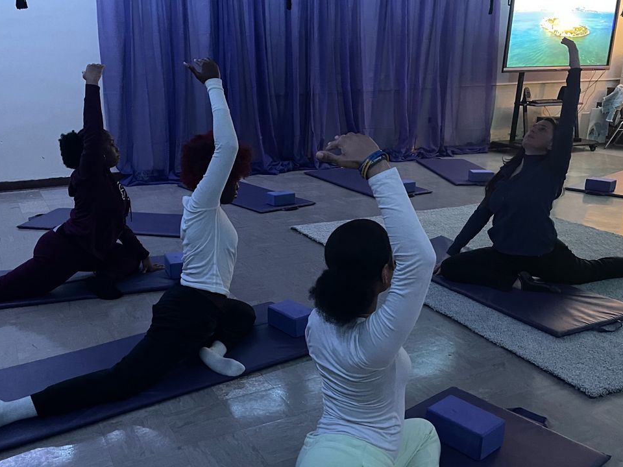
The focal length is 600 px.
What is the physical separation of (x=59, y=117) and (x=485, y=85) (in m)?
5.15

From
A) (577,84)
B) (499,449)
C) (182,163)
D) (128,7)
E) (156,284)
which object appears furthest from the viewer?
(128,7)

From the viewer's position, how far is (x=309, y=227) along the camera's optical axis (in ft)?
14.3

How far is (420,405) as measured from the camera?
2106 millimetres

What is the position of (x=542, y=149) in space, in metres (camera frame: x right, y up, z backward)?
(1.16, 0.42, -3.07)

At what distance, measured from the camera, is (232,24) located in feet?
19.7

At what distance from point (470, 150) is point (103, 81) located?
457cm

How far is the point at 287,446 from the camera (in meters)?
1.95

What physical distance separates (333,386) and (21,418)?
3.83ft

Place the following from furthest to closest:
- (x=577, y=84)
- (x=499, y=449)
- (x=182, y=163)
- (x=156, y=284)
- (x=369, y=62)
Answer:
(x=369, y=62)
(x=156, y=284)
(x=577, y=84)
(x=182, y=163)
(x=499, y=449)

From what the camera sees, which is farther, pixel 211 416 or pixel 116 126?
pixel 116 126

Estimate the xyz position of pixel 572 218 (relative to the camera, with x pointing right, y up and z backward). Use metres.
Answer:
(2.06, 0.12, -4.84)

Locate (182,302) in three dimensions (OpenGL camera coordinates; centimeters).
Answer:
(-47, -25, -214)

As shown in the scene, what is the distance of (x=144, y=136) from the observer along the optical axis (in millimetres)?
5905

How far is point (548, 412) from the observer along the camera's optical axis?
7.21 ft

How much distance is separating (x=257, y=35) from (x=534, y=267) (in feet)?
13.6

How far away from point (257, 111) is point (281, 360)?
14.1 ft

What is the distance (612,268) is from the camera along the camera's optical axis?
3.45 meters

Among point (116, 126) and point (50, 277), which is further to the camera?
point (116, 126)

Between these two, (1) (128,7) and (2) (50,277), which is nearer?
(2) (50,277)

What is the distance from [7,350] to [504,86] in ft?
23.6

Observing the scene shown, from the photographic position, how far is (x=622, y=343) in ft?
8.85

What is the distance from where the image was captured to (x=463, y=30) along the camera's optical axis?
742 cm
